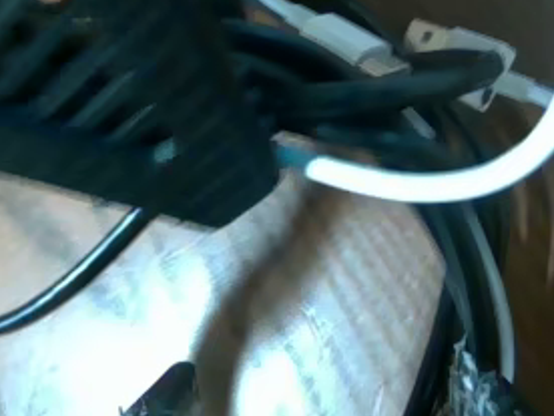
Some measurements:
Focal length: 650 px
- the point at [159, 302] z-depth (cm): 16.1
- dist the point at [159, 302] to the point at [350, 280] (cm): 4.8
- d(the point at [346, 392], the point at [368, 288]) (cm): 2.3
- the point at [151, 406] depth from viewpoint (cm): 8.2
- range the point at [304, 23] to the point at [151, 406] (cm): 9.6
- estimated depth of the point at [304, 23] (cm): 14.7
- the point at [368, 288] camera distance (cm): 14.3
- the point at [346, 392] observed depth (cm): 14.1
